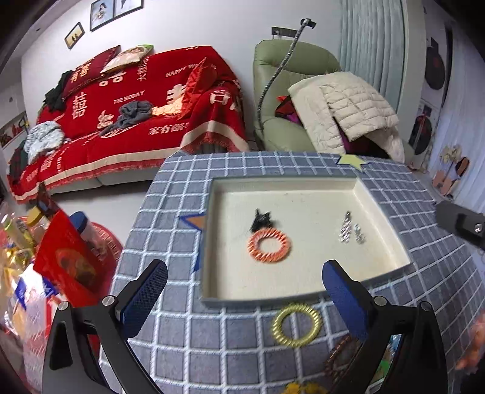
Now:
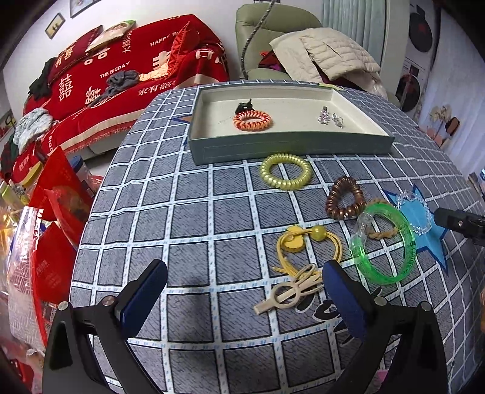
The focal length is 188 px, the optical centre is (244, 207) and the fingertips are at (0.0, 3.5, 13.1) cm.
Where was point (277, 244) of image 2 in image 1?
out of view
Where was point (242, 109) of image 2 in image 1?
[258, 224]
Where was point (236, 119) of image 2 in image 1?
[252, 244]
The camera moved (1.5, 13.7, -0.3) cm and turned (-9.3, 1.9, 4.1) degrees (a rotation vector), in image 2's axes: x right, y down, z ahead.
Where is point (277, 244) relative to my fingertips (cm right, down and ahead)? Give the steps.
Match in image 1: out of view, so can't triangulate
Depth: about 14.2 cm
Right of the camera = (x - centre x) * depth / focal length = (277 - 244) * 14.2 / 188 = 2.5 cm
Down from the camera = (y - centre y) * depth / focal length = (244 - 207) * 14.2 / 188 = 2.8 cm
Offset = (right, down, depth) - fingertips = (2.5, 2.8, 14.2) - (0.0, 3.5, 13.1) = (2.5, -0.7, 1.1) cm
Would closing now pinch that exact spot? maybe
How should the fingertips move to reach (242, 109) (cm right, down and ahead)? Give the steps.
Match in image 1: (258, 224)
Lens distortion: too large to triangulate
Depth: about 26.8 cm
Right of the camera: about -0.4 cm
Down from the camera: about -15.5 cm
Offset = (right, down, depth) - fingertips = (-0.4, -15.5, 26.8) - (0.0, 3.5, 13.1) = (-0.4, -19.0, 13.7) cm
Would closing now pinch that exact spot? no
